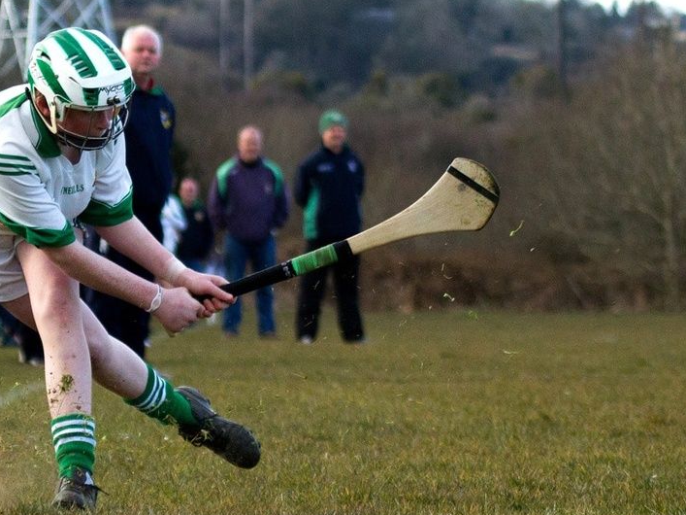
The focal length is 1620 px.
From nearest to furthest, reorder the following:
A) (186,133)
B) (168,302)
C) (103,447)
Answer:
(168,302) → (103,447) → (186,133)

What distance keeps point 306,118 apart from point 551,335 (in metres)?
41.3

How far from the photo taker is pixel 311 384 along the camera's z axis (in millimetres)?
9878

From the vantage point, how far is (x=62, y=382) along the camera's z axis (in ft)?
17.3

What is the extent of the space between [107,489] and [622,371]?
6.43m

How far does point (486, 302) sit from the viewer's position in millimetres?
32048

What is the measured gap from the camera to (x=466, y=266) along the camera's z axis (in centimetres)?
2975

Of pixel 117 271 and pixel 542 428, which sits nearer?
pixel 117 271

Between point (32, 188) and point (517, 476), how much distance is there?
2.06m

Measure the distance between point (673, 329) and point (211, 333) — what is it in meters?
6.09

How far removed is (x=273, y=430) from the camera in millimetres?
7393

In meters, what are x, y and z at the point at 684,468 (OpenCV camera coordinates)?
(1.29, 0.80, 6.07)

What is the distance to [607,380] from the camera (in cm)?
1059

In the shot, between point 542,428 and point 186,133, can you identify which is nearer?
point 542,428

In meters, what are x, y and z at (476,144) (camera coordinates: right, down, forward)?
(4.86, -4.11, 58.57)

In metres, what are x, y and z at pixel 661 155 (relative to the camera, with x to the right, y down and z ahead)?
(6.48, -2.07, 32.66)

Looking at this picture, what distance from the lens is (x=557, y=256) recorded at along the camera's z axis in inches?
1325

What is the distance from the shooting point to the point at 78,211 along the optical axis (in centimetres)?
557

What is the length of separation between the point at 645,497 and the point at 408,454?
138 centimetres

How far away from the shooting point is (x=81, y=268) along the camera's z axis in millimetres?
5183

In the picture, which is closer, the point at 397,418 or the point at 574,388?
the point at 397,418

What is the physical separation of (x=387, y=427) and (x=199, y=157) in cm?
4352

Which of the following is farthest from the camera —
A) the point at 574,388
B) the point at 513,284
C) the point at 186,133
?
the point at 186,133
